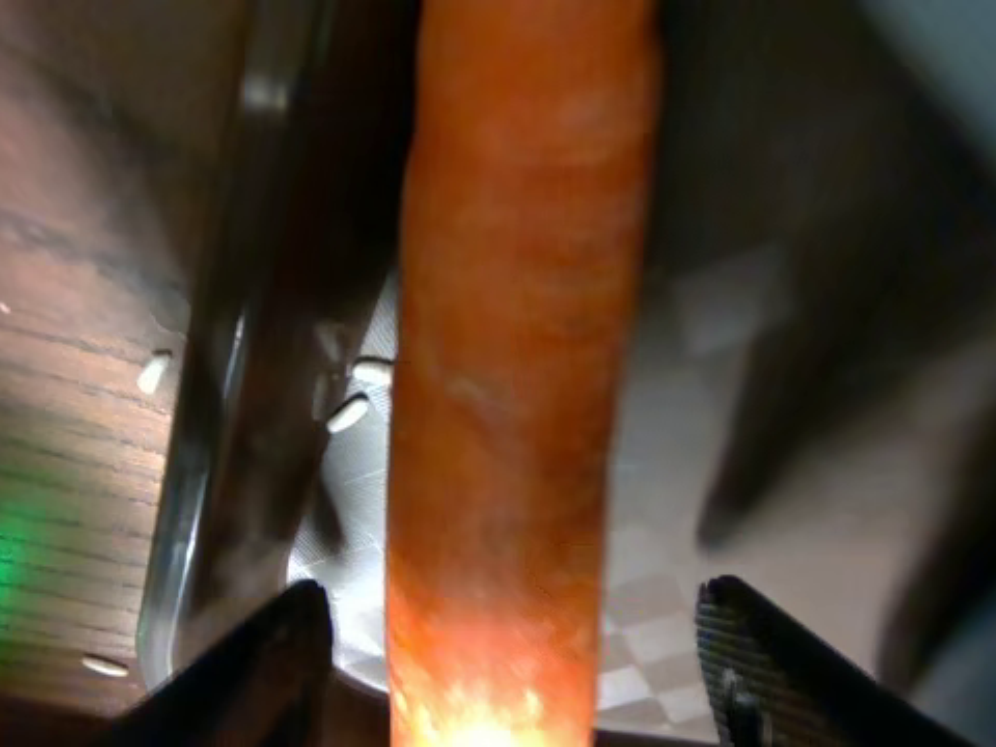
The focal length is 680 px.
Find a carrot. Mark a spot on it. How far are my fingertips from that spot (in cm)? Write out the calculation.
Where the fingertips would meet: at (509, 612), depth ≈ 9.5 cm
Carrot: at (532, 154), depth ≈ 5.3 cm
Forward = object depth - fingertip depth = 5.3 - 9.5 = -4.2 cm
Right of the fingertips ≈ 0.2 cm
Down from the fingertips ≈ -5.1 cm
Distance = sqrt(forward^2 + right^2 + down^2) = sqrt((-4.2)^2 + 0.2^2 + (-5.1)^2) = 6.6 cm
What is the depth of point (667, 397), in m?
0.08
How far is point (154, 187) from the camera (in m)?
0.06
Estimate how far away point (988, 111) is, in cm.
6.6
